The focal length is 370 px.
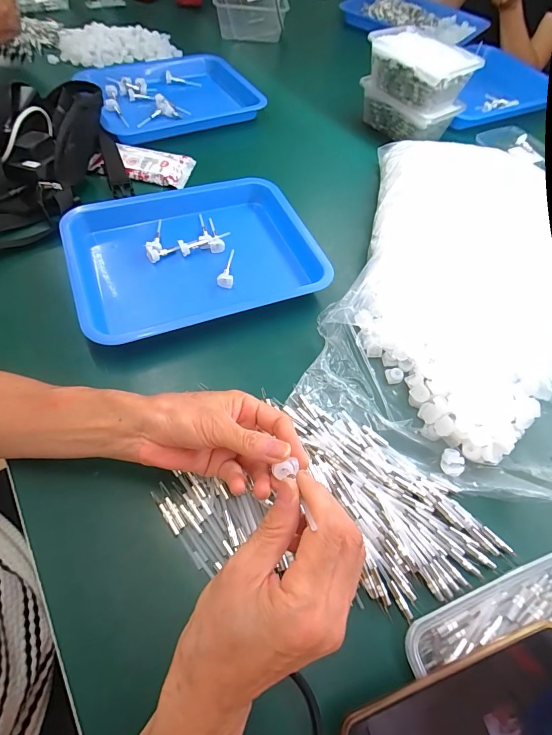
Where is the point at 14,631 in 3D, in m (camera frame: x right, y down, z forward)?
(-0.212, 0.215, 0.299)

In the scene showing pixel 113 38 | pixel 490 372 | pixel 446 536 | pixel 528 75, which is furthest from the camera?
pixel 528 75

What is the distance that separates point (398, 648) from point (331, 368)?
24.6 centimetres

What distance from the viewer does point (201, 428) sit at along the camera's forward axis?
261 millimetres

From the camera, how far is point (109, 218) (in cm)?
47.4

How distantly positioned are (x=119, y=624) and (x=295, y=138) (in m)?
0.744

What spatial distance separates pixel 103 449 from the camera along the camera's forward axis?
28.3cm

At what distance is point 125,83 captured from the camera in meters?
0.650

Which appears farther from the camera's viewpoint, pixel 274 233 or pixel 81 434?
pixel 274 233

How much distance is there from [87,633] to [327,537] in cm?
20.9

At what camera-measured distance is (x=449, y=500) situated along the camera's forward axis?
330 mm

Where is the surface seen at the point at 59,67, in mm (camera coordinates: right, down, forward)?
(-423, -588, 722)

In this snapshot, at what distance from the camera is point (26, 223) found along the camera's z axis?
0.475 m

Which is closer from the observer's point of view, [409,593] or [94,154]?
[409,593]

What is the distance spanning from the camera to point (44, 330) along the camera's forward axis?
0.424m

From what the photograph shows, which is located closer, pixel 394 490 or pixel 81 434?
pixel 81 434

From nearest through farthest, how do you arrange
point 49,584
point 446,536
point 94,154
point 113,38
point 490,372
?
1. point 49,584
2. point 446,536
3. point 490,372
4. point 94,154
5. point 113,38

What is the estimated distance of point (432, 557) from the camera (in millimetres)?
302

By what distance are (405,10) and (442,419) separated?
1236mm

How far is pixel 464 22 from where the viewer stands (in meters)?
0.985

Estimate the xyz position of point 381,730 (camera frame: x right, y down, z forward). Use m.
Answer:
(0.063, 0.217, 0.220)

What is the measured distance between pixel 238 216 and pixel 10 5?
0.558 metres

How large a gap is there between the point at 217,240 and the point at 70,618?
40.6 centimetres
